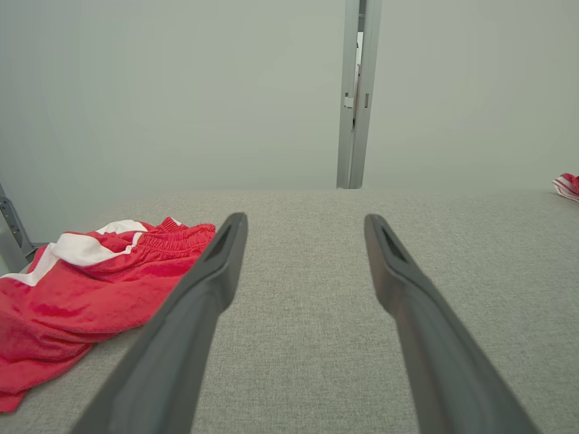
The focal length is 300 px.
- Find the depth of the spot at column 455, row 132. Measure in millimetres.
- 788 millimetres.
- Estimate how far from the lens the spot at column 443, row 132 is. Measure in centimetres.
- 78.8 centimetres.
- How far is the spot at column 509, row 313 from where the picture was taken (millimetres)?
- 267 millimetres.
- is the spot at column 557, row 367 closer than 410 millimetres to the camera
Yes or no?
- Yes.
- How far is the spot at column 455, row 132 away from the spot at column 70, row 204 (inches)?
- 45.2 inches.
